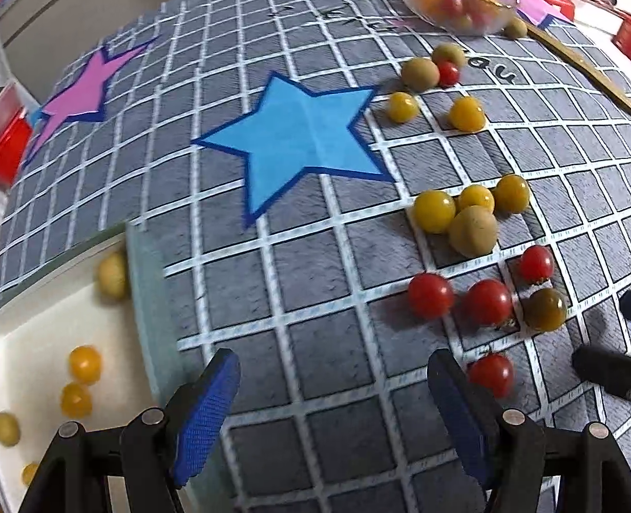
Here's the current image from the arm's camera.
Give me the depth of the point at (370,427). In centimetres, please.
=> 12.6 centimeters
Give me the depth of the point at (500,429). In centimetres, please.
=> 6.4 centimeters
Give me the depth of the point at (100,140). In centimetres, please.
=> 22.6 centimeters
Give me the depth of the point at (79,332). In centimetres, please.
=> 15.7 centimeters
